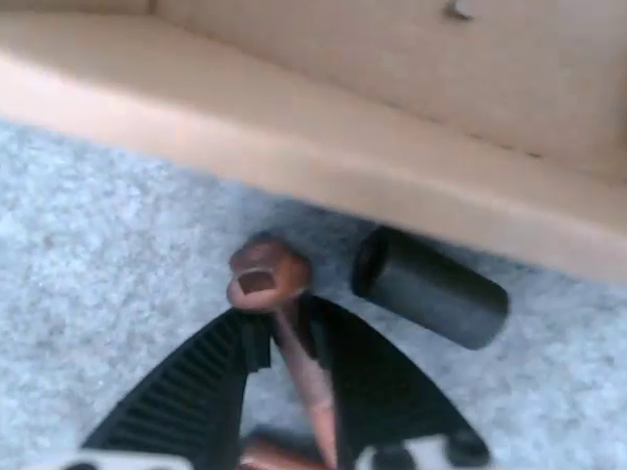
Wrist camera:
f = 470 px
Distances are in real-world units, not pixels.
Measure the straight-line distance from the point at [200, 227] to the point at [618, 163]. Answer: roughly 4.5 inches
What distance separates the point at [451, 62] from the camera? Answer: roughly 4.6 inches
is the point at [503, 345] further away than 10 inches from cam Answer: no
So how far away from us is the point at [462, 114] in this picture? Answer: roughly 4.8 inches
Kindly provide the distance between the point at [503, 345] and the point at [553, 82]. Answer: roughly 3.1 inches
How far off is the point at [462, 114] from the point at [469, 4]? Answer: roughly 1.0 inches
